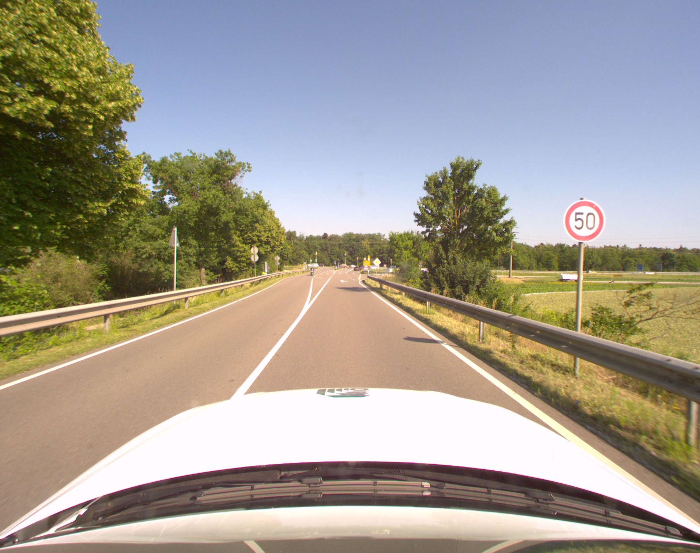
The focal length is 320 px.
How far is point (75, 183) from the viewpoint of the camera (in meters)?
8.13

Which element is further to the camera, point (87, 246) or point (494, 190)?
point (494, 190)

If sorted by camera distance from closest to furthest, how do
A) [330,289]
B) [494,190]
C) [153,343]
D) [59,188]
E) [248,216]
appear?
1. [153,343]
2. [59,188]
3. [494,190]
4. [248,216]
5. [330,289]

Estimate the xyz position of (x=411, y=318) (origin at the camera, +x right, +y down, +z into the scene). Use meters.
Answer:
(1.85, 1.24, 9.65)

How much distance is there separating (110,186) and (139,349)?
588 centimetres

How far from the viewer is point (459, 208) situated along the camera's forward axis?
17.1m

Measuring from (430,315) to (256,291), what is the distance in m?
13.6

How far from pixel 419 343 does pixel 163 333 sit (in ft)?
19.6

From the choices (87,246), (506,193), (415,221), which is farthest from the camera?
(415,221)

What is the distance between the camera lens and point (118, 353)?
226 inches

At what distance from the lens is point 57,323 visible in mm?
5729

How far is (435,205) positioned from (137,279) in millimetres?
24792

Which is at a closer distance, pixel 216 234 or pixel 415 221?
pixel 415 221

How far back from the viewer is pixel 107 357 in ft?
18.0

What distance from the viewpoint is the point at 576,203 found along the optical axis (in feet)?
15.3

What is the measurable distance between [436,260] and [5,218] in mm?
15914

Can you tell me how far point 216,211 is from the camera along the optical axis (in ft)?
67.3

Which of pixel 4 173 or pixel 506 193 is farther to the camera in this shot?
pixel 506 193

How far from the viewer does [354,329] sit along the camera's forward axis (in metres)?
7.88

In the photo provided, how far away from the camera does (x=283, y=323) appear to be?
8.82 metres

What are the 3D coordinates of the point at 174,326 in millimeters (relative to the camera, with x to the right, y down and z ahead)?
(-4690, 1314, 8403)

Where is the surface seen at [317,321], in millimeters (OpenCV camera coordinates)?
(-926, 1259, 9121)

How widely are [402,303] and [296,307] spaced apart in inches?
172
